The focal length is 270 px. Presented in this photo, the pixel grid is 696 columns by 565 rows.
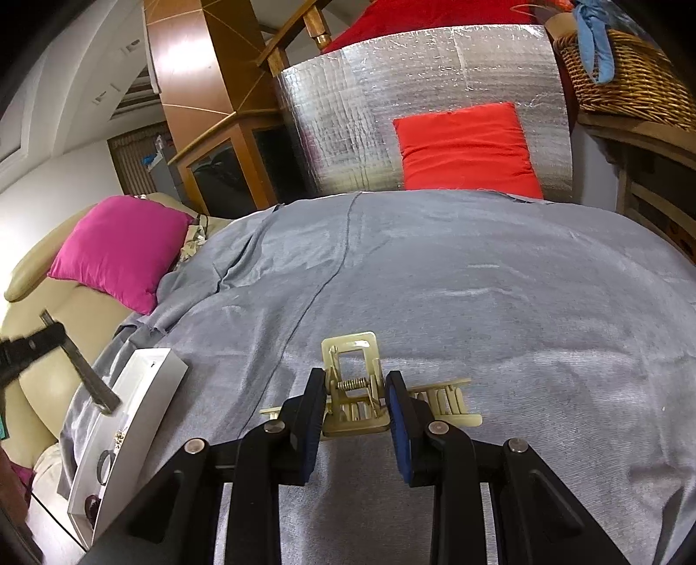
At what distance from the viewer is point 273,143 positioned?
83.7 cm

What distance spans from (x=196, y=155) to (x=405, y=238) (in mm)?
896

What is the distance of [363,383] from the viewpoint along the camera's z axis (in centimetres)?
11.8

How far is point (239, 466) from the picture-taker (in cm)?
5.9

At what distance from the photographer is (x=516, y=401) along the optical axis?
0.171m

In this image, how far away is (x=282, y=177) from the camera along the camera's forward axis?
904 millimetres

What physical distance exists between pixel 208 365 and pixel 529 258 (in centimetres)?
48.6

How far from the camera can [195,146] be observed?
2.492 ft

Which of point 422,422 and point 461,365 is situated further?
point 461,365

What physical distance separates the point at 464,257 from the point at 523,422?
0.911 feet

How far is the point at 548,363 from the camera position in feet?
0.597

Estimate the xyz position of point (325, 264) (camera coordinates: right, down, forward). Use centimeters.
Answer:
(-5.2, -7.9, 50.5)

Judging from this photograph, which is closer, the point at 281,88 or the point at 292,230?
the point at 292,230

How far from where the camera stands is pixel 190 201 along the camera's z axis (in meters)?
0.948

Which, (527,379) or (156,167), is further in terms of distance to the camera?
(156,167)

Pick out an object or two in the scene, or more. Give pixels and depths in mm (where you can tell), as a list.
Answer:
- tray [130,417]
- red cushion [465,147]: 610 mm
- grey cloth [478,278]: 322 mm
- watch band [88,376]

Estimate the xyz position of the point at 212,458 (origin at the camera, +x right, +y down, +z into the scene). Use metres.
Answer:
(-0.043, 0.046, 0.064)

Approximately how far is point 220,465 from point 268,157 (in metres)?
1.005
